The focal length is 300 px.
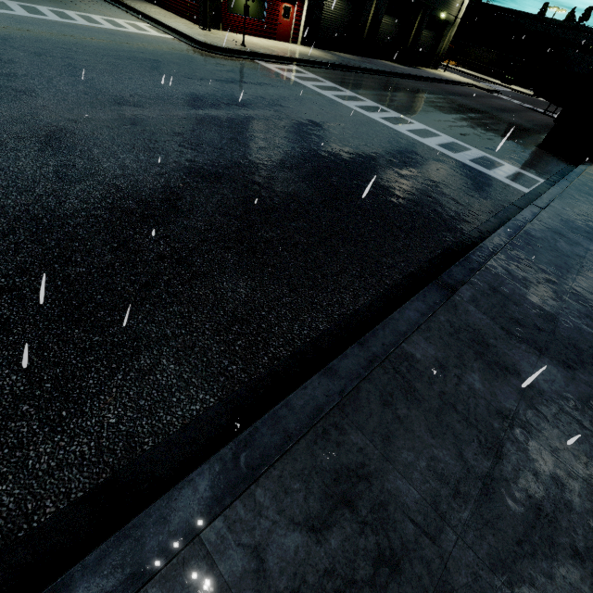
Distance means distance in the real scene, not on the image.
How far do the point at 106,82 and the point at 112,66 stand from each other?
183cm

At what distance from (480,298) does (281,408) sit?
352 centimetres

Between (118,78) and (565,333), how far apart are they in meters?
12.2

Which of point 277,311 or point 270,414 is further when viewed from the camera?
point 277,311

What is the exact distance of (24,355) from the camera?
7.09 ft

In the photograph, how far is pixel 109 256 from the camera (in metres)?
3.72

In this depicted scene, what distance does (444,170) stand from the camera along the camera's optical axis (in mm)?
9398

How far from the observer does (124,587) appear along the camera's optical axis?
164 centimetres

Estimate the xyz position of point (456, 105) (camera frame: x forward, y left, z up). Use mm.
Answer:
(20703, -11160, 13360)

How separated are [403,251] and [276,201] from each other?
8.30 feet

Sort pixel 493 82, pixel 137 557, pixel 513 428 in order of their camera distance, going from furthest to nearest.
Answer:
pixel 493 82, pixel 513 428, pixel 137 557

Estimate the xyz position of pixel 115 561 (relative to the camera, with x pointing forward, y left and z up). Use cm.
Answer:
(170, 104, -152)

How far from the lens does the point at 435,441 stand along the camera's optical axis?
267 cm

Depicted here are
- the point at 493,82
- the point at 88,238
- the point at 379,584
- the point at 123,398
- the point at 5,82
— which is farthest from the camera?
the point at 493,82

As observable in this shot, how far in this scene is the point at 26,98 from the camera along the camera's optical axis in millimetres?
6348

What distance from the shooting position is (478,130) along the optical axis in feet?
51.6

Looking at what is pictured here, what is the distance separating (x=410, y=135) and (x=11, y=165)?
12.1m

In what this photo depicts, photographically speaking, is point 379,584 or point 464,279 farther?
point 464,279

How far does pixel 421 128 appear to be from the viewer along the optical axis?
42.4 feet

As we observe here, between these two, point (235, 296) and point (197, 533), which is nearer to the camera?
point (197, 533)

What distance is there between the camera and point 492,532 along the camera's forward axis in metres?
2.26

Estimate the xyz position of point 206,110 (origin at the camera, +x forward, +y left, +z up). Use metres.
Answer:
(8.35, 2.54, 5.23)

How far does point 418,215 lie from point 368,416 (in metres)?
5.27
